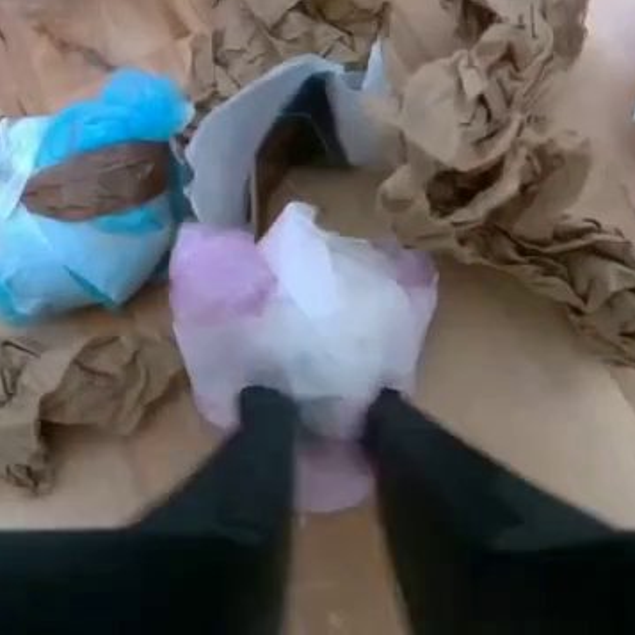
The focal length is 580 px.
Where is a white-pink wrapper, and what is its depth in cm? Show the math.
Location: (310, 315)
Endpoints: (171, 301), (383, 389)
Size in the image = √((383 - 171)² + (389 - 301)²) = 230 px
Actual size ≈ 4.3 cm
Depth = focal length · actual size / size in the image = 580 · 4.3 / 230 = 10.8 cm
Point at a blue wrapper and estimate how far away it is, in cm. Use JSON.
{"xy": [70, 207], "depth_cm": 12.0}
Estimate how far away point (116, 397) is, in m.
0.127
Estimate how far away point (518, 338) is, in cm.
12.5
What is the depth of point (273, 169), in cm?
13.0
